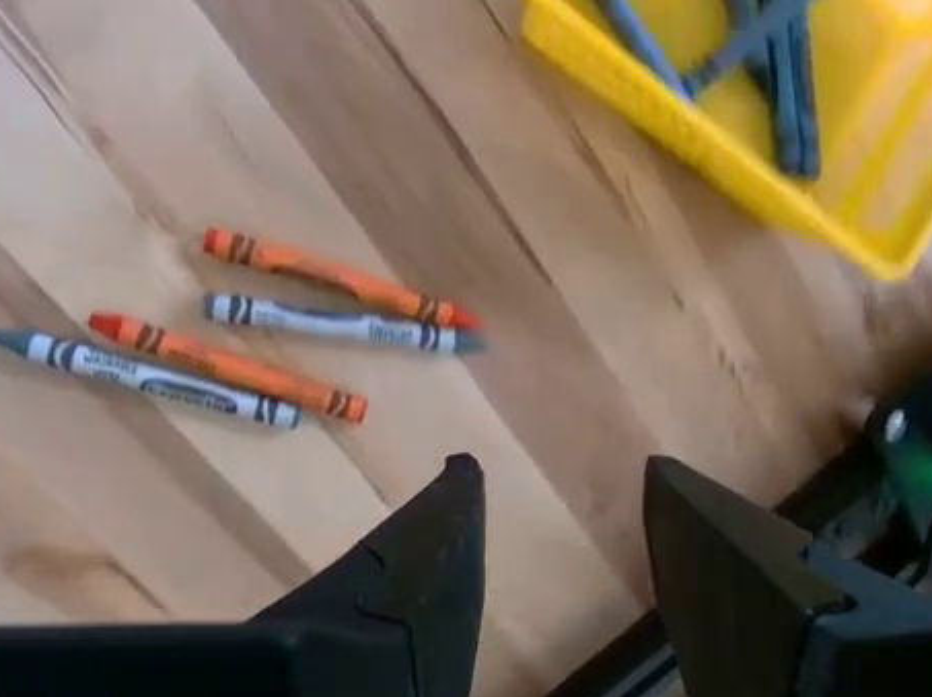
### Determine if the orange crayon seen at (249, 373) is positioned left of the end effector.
Yes

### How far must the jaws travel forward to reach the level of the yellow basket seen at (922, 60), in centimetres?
17.0 centimetres

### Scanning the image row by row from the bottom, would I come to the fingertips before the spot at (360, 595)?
No

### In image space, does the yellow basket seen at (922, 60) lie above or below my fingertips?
Above

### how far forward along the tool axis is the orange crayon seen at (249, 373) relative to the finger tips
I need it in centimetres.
10.4 centimetres

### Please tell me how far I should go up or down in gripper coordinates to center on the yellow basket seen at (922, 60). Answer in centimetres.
7.8 centimetres up

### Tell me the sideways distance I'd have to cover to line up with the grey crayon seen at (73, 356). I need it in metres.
0.143 metres left

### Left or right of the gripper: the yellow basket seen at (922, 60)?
Right

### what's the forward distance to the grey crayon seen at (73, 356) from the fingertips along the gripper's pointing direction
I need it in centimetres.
9.1 centimetres

